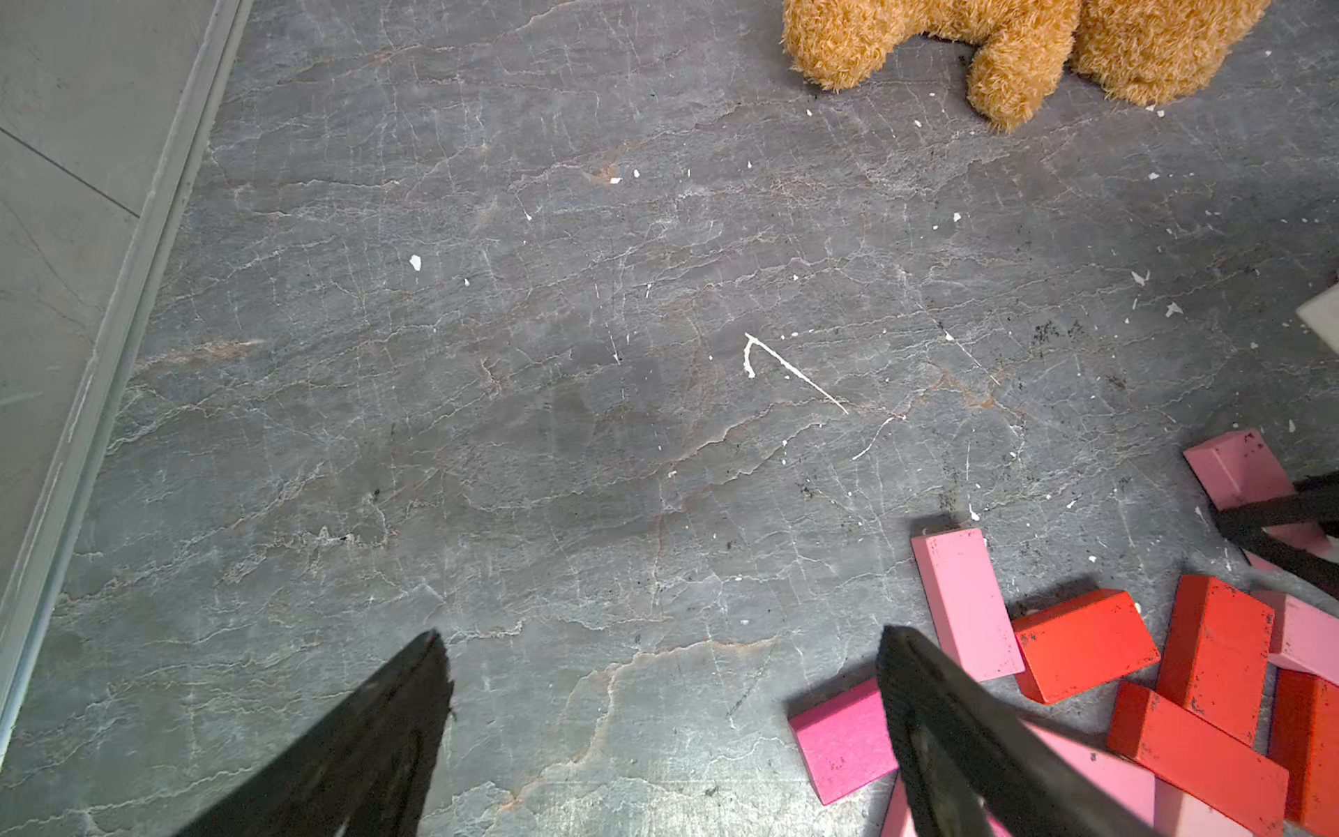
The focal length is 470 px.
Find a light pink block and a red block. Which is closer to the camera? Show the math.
Light pink block: pixel (1215, 460), depth ~ 23.3 cm
Red block: pixel (1085, 640), depth ~ 20.9 cm
Depths: 20.9 < 23.3
Closer to the camera: red block
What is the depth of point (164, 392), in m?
0.254
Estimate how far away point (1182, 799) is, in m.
0.195
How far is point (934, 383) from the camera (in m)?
0.256
